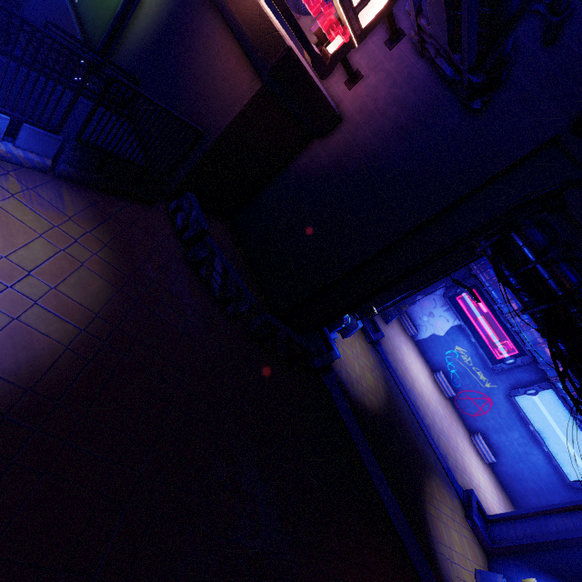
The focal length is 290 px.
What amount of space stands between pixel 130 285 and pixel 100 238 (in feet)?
4.39

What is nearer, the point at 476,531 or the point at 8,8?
the point at 8,8

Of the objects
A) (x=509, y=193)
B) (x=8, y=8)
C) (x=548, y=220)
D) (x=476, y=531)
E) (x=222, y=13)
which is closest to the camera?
(x=8, y=8)

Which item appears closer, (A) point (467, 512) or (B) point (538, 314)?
(B) point (538, 314)

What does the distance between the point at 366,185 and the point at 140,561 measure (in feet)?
33.1

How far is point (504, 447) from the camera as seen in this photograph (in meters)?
24.2

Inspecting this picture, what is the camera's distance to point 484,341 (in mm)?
24500

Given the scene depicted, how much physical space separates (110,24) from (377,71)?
31.1ft

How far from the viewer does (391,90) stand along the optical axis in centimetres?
893

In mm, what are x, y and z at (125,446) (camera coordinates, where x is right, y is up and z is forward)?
(-2900, -2740, 5113)

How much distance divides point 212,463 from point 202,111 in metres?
9.59

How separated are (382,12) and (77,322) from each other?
10.6 metres

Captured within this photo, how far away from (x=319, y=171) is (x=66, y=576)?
10.9 m

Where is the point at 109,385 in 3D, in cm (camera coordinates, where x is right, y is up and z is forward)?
(-339, -176, 544)

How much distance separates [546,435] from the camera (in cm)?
2233

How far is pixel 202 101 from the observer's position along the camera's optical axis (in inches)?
350

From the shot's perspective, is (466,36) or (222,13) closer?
(466,36)

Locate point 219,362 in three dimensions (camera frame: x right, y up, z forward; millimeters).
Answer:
(-1910, -1910, 7785)

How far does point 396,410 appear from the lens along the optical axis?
15.4 meters

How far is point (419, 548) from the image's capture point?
1020cm

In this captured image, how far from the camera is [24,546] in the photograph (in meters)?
3.70

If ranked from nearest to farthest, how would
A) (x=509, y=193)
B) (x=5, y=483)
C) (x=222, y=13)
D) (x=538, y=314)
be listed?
(x=5, y=483) < (x=509, y=193) < (x=222, y=13) < (x=538, y=314)

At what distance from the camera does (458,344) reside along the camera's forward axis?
1025 inches
